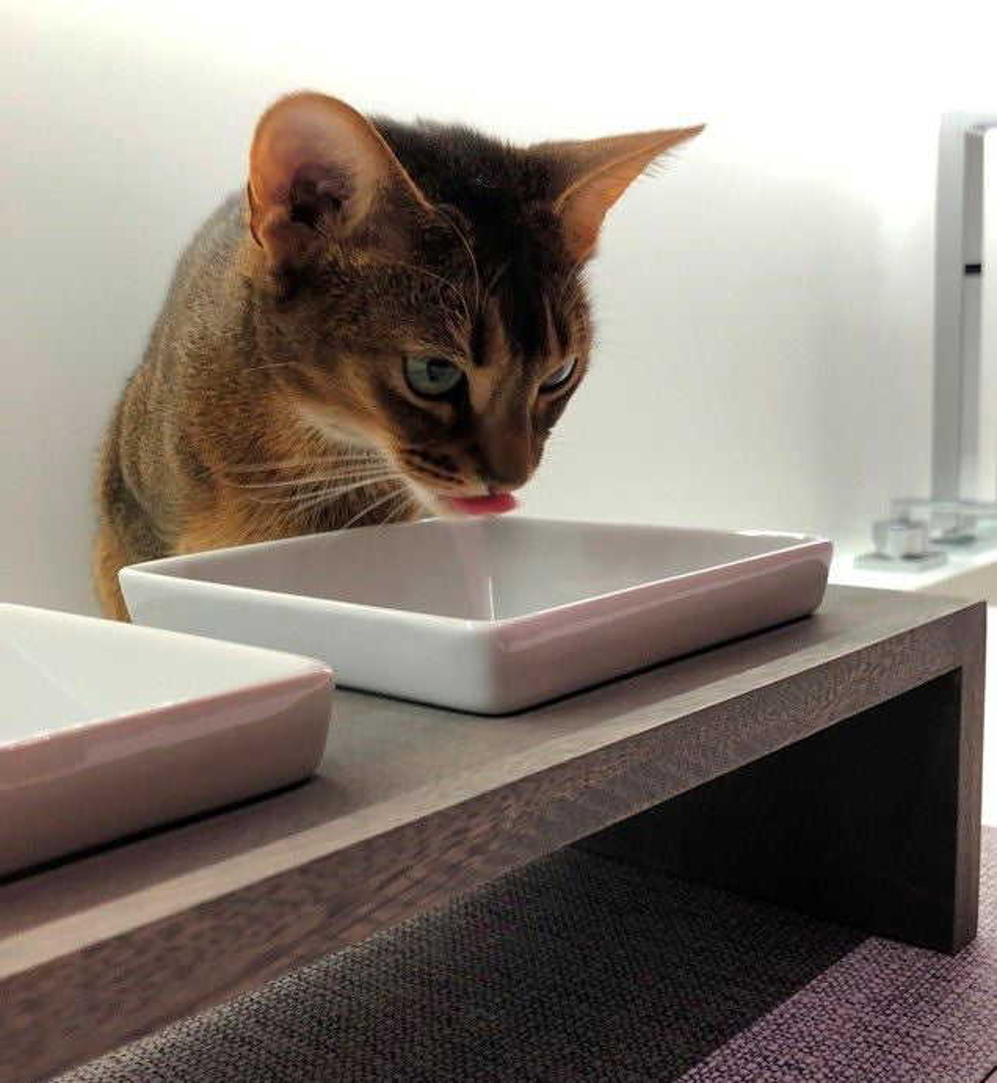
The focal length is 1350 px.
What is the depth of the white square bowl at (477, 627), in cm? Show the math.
Edges: (124, 596), (825, 596)
True size ≈ 14.5 cm
Apparent size = 825 − 124 = 701 px
Depth = focal length × true size ÷ apparent size = 1350 × 14.5 ÷ 701 = 27.9 cm
